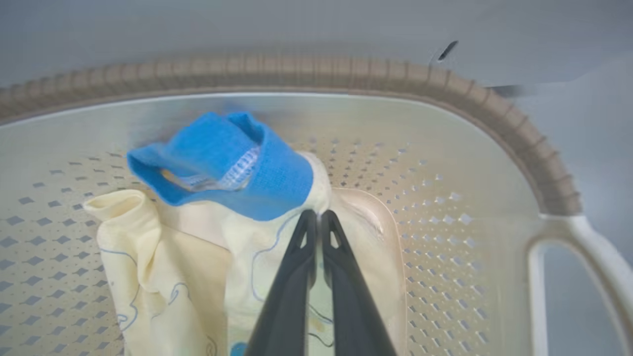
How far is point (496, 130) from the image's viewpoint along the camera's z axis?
0.087 m

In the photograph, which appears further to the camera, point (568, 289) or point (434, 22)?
point (568, 289)

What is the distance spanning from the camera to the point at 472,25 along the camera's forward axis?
16.8cm

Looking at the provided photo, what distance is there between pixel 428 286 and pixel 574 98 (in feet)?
0.916

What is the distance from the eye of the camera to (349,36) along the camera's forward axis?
0.164 metres

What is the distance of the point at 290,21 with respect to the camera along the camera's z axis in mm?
143

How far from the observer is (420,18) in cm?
15.5

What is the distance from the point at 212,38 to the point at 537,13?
226 mm

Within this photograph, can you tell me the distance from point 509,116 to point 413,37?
12.7 centimetres

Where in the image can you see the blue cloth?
(222, 163)

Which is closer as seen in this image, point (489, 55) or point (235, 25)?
point (235, 25)

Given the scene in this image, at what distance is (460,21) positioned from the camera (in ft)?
0.530

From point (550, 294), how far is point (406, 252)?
0.607ft

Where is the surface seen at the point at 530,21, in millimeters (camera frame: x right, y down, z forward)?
(163, -131, 170)

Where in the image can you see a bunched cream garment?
[198, 256]

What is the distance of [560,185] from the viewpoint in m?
0.078

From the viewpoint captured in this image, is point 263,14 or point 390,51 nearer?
point 263,14

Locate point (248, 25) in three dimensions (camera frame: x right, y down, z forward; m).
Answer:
(-0.041, -0.101, 0.142)

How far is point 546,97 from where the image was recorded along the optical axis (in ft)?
0.793
